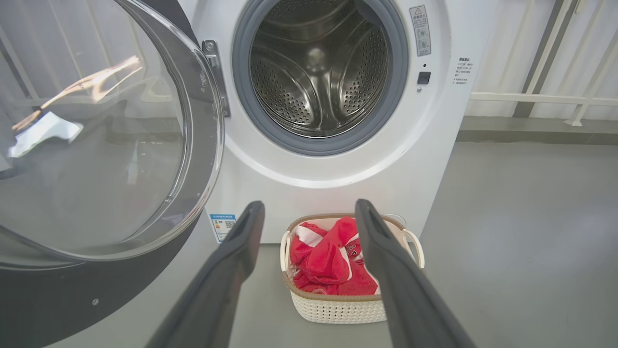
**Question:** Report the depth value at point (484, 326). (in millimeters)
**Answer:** 491

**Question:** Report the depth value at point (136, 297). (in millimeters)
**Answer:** 569

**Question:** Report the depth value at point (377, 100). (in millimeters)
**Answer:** 506

